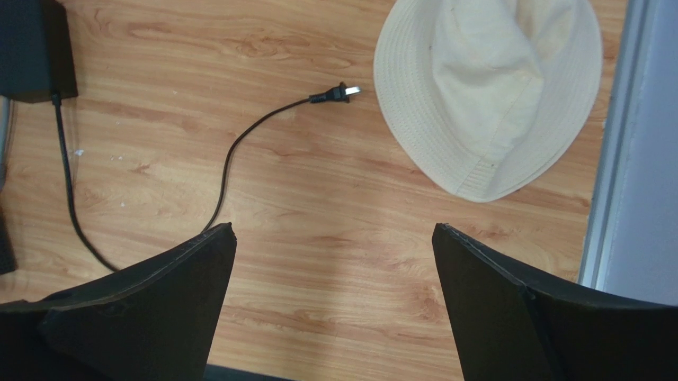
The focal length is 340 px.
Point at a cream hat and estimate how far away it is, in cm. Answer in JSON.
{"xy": [485, 87], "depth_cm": 31.0}
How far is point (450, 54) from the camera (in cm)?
29.8
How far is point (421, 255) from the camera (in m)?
0.382
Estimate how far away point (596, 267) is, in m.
0.379
